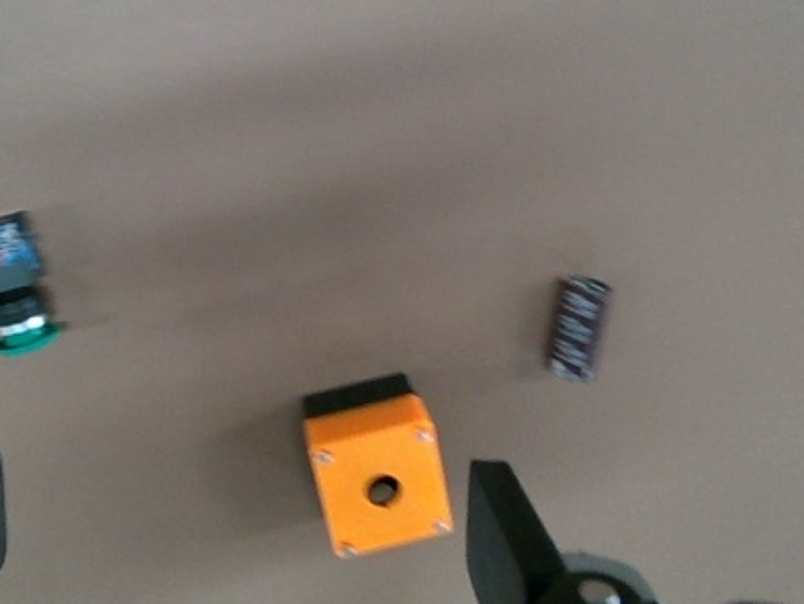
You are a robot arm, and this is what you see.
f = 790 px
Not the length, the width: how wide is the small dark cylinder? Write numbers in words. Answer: Thirty-six millimetres.
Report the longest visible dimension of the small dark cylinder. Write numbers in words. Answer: Sixty-six millimetres.
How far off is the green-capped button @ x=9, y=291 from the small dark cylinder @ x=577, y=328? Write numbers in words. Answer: Three hundred forty-seven millimetres.
